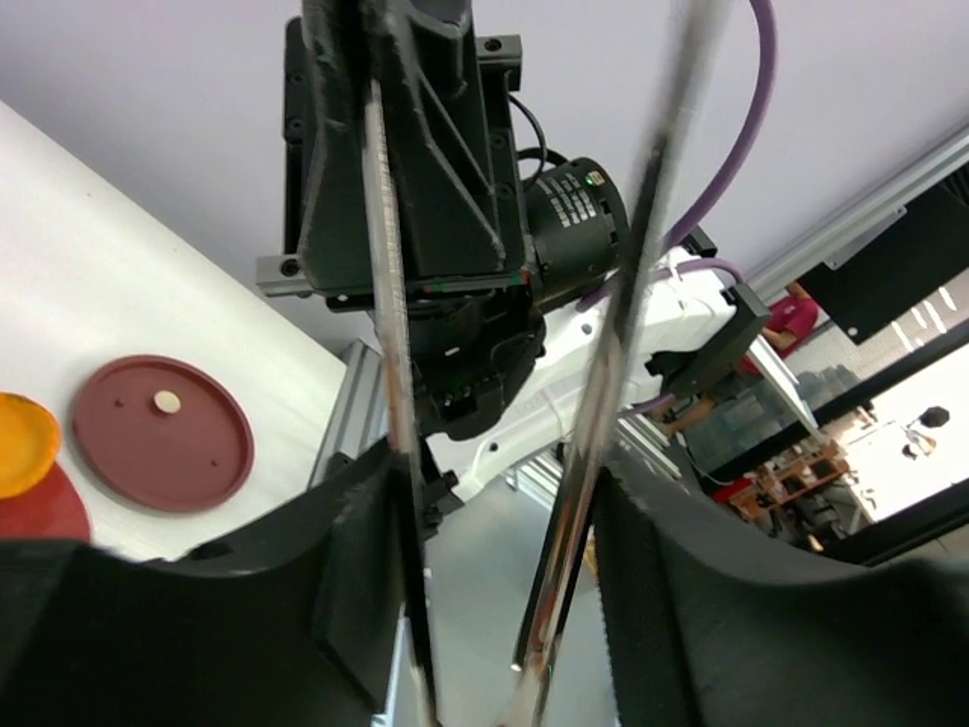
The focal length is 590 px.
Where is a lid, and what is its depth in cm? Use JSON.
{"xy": [28, 427], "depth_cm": 35.7}
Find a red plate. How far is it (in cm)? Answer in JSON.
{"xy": [183, 461], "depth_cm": 48.1}
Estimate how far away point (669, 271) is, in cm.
40.9
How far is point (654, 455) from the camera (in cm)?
138.4
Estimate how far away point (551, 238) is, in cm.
25.6
